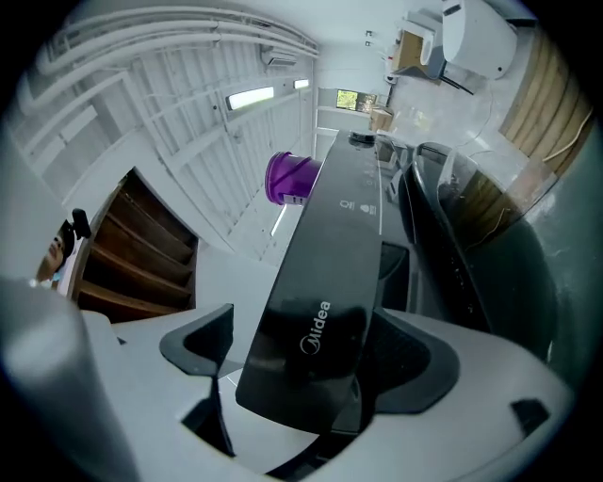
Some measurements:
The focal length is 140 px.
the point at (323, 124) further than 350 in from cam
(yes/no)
No.
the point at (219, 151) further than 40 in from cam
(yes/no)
Yes.
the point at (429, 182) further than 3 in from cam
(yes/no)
Yes.
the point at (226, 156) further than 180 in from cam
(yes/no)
No.
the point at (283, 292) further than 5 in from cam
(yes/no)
No.
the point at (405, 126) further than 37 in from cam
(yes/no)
Yes.
